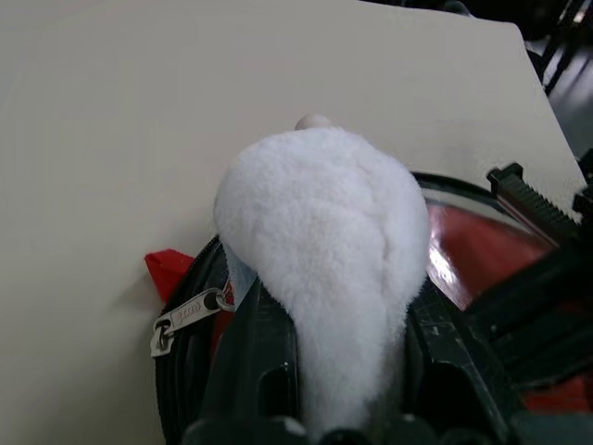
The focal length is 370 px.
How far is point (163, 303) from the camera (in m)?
0.155
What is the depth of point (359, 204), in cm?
7.0
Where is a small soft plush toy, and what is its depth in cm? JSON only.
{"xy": [320, 213], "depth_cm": 6.8}
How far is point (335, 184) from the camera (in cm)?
7.2
